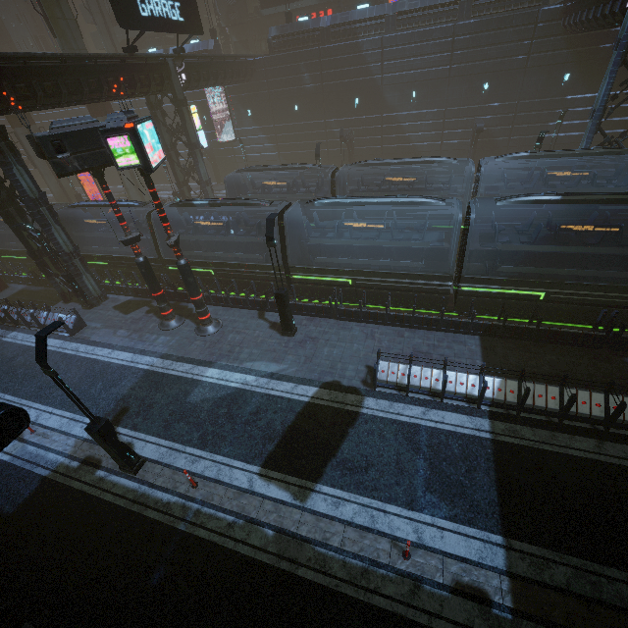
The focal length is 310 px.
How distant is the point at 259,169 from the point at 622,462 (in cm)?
2311

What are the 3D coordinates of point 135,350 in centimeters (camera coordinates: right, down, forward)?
(-890, 184, 1569)

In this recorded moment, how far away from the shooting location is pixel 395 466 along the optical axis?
9.72m

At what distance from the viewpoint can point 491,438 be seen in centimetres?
1008

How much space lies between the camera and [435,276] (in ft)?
47.0

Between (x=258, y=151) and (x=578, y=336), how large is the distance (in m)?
36.7

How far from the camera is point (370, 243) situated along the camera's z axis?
14.6 meters

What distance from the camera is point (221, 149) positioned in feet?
128

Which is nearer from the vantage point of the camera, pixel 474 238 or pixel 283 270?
pixel 283 270

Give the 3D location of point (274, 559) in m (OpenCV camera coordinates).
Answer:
(-1.04, 6.40, 8.18)

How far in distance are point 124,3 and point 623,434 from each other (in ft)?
94.0

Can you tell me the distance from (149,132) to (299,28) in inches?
1106

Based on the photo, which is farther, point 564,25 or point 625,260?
point 564,25

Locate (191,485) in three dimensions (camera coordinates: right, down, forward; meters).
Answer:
(-3.88, 5.44, 9.97)

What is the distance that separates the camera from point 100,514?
9.59 m

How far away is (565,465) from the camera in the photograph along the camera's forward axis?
918cm

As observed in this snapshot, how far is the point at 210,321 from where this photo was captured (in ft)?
53.0

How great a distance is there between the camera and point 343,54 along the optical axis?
29797 mm

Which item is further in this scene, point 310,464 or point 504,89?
point 504,89

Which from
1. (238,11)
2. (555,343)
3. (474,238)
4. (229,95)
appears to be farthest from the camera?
(238,11)

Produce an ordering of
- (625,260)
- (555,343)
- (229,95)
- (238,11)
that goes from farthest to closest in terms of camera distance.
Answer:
(238,11), (229,95), (625,260), (555,343)

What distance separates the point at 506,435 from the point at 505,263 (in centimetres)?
849

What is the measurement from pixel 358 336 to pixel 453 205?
12.6 m
